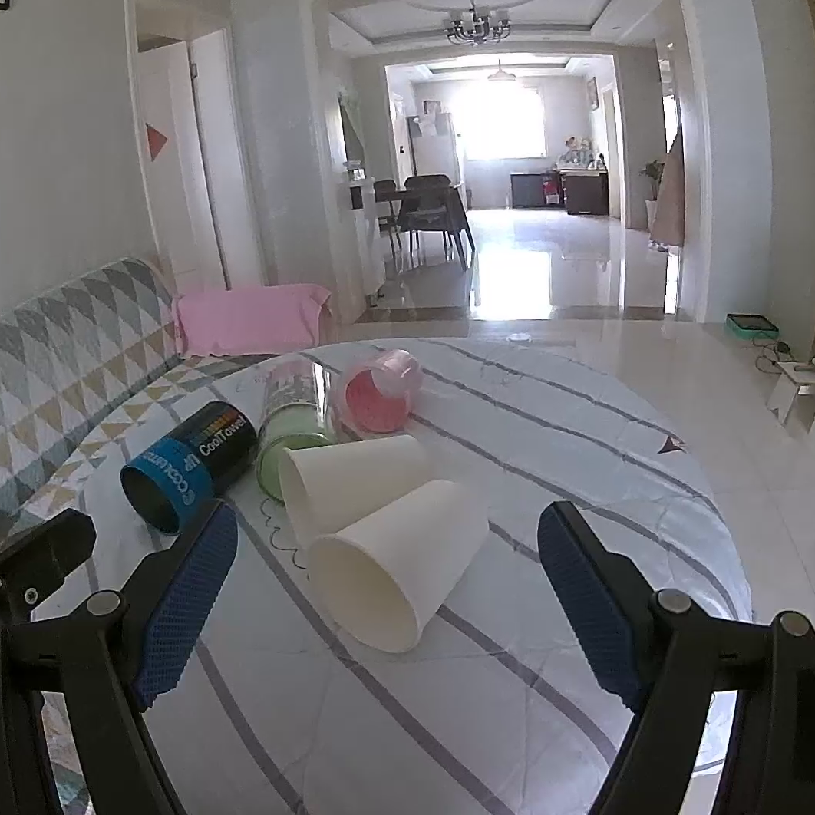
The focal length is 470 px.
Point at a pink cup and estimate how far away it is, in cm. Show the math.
Pixel: (378, 390)
Endpoints: (348, 375), (413, 403)
Size in pixels = sqrt((413 - 348)^2 + (403 - 375)^2) = 71 px
Physical size ≈ 6.4 cm
Depth = focal length * physical size / size in pixels = 470 * 6.4 / 71 = 42.4 cm
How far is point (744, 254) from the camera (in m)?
2.132
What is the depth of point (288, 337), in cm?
158.6
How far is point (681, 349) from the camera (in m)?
2.111
